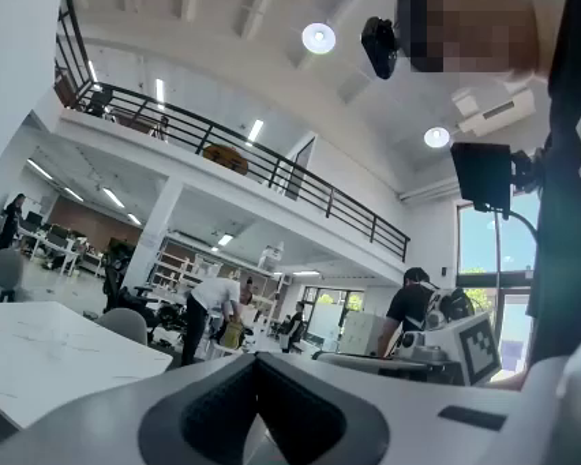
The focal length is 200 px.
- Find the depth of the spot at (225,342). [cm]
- 218.7 cm
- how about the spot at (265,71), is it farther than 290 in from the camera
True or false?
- False
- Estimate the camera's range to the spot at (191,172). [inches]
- 104.5 in
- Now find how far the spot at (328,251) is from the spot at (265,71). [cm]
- 368.3 cm
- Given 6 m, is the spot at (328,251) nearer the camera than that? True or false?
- True
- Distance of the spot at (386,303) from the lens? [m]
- 4.227 m
